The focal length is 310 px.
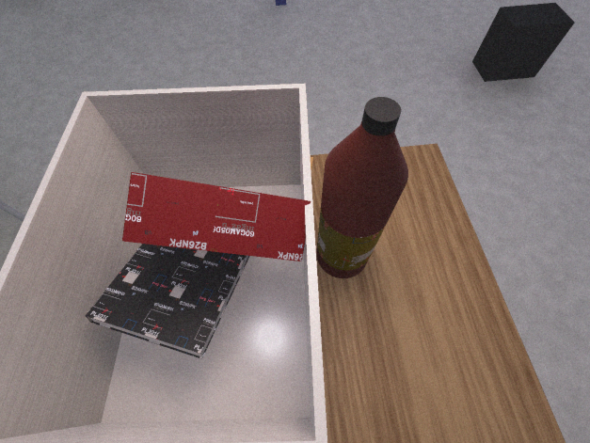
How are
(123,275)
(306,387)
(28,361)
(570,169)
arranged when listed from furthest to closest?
(570,169)
(306,387)
(123,275)
(28,361)

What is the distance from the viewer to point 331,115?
176.0 cm

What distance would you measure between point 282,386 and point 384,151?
0.345 metres

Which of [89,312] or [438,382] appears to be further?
[438,382]

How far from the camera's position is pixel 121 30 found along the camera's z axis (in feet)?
7.320

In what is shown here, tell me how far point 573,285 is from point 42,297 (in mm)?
1695

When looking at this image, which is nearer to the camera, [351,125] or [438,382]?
[438,382]

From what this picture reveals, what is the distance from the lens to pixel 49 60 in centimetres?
207.9

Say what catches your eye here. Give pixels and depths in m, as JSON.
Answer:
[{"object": "box", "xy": [214, 218], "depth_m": 0.298}, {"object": "bottle", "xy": [360, 190], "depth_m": 0.298}, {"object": "book", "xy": [170, 296], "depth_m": 0.385}]

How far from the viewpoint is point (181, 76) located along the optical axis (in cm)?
196.1

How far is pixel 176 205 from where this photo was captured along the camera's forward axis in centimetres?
29.0

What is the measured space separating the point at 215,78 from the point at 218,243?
1933mm

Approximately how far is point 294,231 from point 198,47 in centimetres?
225.8

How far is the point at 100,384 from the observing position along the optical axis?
0.415 m

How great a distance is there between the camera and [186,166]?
0.539 meters

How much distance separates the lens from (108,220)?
446 mm

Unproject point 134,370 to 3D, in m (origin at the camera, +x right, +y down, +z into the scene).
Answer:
(-0.233, 0.216, 0.444)

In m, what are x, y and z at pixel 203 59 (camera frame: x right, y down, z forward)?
(-0.605, -1.075, 2.040)
